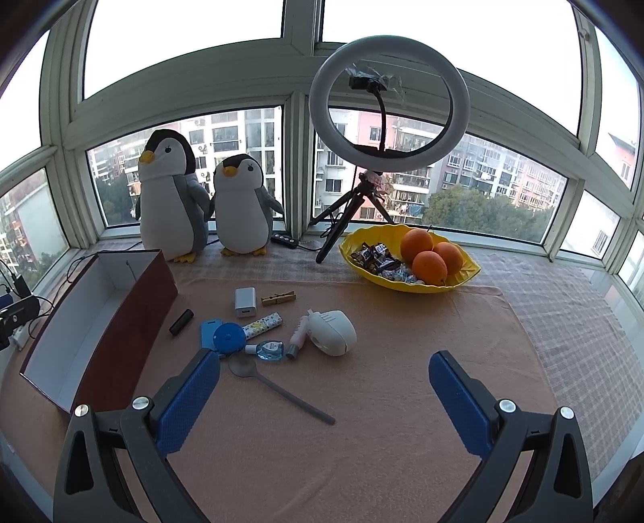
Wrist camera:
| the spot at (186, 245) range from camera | 496mm |
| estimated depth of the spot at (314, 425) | 270mm |
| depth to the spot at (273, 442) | 248mm |
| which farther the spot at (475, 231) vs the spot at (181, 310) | the spot at (475, 231) |
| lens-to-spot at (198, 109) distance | 394mm |
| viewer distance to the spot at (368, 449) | 247mm |
